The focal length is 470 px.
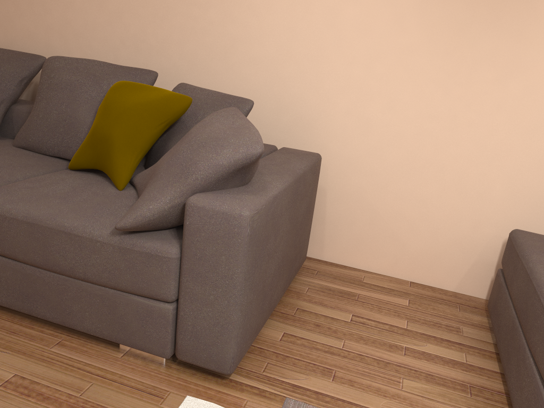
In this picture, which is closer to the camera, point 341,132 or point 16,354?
point 16,354

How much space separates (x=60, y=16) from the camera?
3290mm

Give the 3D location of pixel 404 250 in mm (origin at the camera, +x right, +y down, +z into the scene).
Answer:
(839, 294, 2983)

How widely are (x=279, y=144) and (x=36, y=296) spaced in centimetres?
166

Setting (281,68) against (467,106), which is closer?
(467,106)

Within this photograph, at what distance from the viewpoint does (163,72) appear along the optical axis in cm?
316

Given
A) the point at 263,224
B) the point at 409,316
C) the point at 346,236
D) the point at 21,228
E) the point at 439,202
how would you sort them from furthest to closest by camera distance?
the point at 346,236
the point at 439,202
the point at 409,316
the point at 21,228
the point at 263,224

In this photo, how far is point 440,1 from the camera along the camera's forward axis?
2.56 metres

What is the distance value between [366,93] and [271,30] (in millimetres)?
695

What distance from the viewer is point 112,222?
6.28 feet

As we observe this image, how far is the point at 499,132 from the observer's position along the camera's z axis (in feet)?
8.67

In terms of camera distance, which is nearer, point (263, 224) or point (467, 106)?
point (263, 224)

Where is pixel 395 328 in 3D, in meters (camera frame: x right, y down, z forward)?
(0.64, 0.65, 2.46)

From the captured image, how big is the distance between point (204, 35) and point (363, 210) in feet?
4.95

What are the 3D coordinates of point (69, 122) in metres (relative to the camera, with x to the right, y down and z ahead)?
(-1.12, -0.45, 2.61)

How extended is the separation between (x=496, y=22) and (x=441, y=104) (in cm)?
49

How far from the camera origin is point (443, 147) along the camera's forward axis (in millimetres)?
2752

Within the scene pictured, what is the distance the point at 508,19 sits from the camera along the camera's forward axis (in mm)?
2486

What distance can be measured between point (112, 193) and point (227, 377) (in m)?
0.98

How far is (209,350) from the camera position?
6.03 feet

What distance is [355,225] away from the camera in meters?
3.04

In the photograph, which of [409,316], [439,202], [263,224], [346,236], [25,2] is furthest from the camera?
[25,2]

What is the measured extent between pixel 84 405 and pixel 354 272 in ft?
6.00
